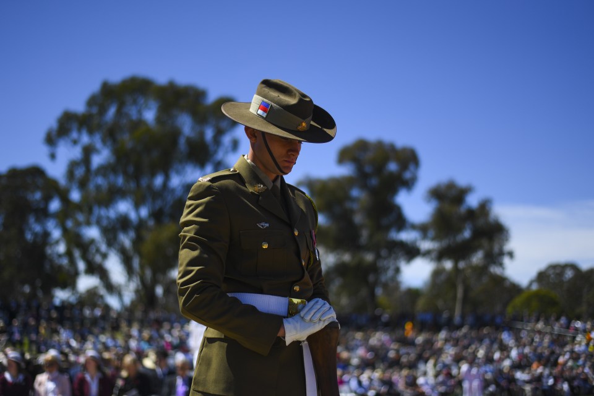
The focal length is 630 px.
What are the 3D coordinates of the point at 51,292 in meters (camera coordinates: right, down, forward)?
(-12.55, 4.85, 31.92)

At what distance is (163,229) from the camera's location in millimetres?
30281

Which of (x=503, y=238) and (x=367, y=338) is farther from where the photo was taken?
(x=367, y=338)

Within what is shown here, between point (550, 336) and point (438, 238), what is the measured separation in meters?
18.3

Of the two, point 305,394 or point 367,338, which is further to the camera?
point 367,338

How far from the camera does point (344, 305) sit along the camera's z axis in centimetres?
4659

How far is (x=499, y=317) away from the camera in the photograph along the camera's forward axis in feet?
65.0

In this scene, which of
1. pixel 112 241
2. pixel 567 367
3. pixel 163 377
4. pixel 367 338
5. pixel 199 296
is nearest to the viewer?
pixel 199 296

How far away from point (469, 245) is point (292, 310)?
757 inches

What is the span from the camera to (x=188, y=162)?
33.2 meters

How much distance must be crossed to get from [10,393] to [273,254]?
5.96m

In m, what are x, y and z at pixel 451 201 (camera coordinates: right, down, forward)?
(6.82, 0.15, 27.53)

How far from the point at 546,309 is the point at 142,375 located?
17.7 feet

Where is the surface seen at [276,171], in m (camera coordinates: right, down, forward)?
(-0.08, -0.10, 2.47)

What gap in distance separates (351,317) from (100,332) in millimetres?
15693

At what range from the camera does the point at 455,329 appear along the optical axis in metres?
27.9

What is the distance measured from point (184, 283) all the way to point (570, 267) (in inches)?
242

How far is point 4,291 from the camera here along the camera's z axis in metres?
30.2

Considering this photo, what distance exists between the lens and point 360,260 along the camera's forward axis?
37156mm

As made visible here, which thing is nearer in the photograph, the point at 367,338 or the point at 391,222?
the point at 367,338

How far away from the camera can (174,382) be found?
33.1 ft

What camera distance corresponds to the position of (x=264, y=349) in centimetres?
217

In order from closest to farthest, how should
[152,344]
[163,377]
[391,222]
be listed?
[163,377], [152,344], [391,222]
